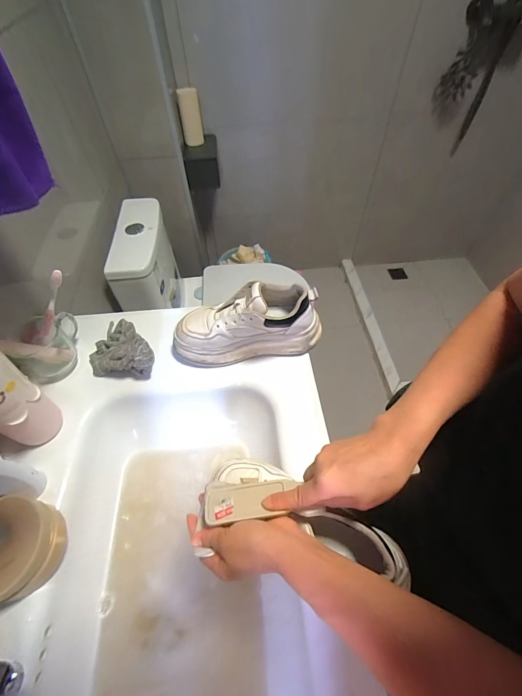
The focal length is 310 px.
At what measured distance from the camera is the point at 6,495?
1.287ft

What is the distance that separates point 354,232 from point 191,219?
1.037m

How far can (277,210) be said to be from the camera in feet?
5.287

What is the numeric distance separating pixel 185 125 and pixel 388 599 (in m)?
1.286

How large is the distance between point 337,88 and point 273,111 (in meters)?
0.253

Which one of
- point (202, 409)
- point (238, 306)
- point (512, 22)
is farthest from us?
point (512, 22)

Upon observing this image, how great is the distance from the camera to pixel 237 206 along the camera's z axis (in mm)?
1449

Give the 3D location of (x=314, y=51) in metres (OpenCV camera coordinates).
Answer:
(0.170, -0.940, 1.000)

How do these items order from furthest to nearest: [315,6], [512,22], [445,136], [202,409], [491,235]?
1. [491,235]
2. [445,136]
3. [512,22]
4. [315,6]
5. [202,409]

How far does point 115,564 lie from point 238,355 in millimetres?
371

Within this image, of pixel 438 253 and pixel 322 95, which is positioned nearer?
pixel 322 95

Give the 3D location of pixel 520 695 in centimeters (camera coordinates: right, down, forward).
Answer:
(15.1, 20.2, 18.3)

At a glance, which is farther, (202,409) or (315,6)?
(315,6)

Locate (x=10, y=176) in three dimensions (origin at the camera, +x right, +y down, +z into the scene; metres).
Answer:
(-0.247, -0.169, 0.310)

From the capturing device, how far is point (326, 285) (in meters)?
1.731

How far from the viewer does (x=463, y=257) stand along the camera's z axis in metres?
1.788

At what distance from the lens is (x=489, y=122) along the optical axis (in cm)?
125.8

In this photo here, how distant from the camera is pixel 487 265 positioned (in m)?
1.749

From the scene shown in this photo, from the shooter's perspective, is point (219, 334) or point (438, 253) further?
point (438, 253)

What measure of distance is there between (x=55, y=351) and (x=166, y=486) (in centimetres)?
29.2

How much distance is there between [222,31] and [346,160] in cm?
81.0

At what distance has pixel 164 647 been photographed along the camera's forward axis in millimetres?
423

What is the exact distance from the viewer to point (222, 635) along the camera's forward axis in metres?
0.430
